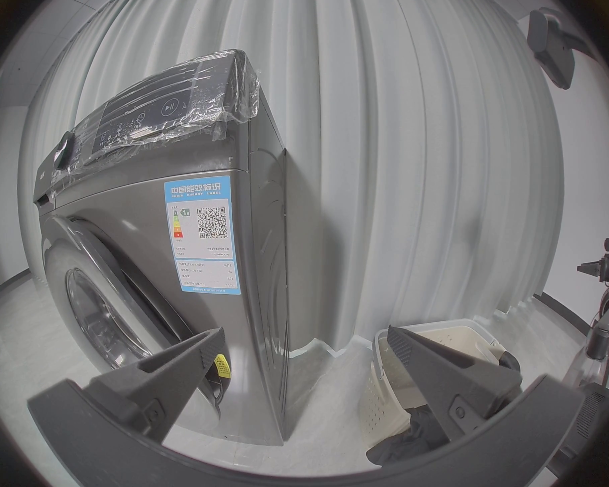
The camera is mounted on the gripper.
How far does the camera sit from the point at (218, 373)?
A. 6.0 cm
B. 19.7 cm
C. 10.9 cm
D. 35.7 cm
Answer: B
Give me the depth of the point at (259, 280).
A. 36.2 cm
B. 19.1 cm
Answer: B
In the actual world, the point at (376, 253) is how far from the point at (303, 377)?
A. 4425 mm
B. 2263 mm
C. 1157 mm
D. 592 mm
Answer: D
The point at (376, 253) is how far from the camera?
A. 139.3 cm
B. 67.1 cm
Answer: B
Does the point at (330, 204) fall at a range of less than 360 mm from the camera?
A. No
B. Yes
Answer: A
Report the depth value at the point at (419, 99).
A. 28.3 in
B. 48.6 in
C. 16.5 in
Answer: C
